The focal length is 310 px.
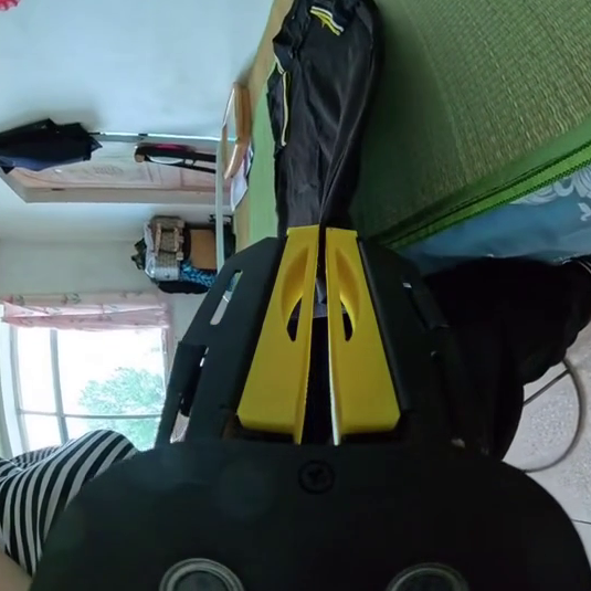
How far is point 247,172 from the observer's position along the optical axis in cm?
140.5

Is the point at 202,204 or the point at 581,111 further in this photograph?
the point at 202,204

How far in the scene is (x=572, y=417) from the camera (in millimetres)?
657

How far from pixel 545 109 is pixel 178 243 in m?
3.422

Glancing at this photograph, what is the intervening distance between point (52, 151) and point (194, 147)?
0.987m

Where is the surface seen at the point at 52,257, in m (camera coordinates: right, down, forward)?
(-3.292, -0.350, 3.476)

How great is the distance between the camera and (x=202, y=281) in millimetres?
3676

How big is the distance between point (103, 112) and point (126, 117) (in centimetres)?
15.5

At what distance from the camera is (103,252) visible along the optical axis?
369.8cm

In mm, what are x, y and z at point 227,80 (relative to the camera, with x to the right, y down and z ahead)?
(-395, -1134, 1385)

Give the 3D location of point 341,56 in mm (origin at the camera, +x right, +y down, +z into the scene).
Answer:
(85, -458, 480)

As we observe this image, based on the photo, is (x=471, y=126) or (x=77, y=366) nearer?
(x=471, y=126)

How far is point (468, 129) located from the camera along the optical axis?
0.268 m

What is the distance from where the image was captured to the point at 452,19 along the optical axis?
0.803 ft

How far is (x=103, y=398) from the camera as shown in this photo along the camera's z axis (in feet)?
12.856

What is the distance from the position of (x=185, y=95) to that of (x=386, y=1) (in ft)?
4.942

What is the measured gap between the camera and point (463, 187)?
0.290m

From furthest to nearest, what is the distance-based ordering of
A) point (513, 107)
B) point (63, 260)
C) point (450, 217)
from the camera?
1. point (63, 260)
2. point (450, 217)
3. point (513, 107)

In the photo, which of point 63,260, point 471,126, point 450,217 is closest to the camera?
point 471,126

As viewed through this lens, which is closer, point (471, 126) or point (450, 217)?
point (471, 126)

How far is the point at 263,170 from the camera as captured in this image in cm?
115.6

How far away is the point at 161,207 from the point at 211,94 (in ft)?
5.816

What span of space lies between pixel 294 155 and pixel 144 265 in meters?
3.050
